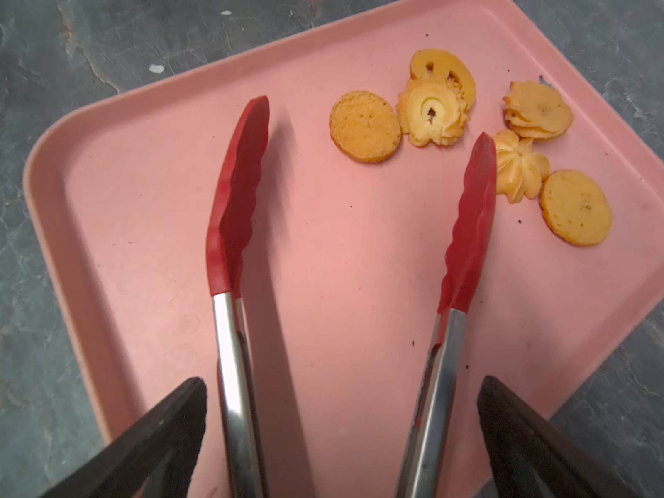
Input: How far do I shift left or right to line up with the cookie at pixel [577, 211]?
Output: Roughly 131 mm to the right.
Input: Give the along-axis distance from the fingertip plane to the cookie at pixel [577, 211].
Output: Still 86 mm.
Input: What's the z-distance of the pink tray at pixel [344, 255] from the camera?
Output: 139 mm, roughly.
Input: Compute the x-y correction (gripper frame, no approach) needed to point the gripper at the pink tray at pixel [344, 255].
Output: Move 0 mm to the right and 20 mm up to align with the pink tray at pixel [344, 255].
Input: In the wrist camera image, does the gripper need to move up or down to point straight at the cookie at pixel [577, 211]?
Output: Up.
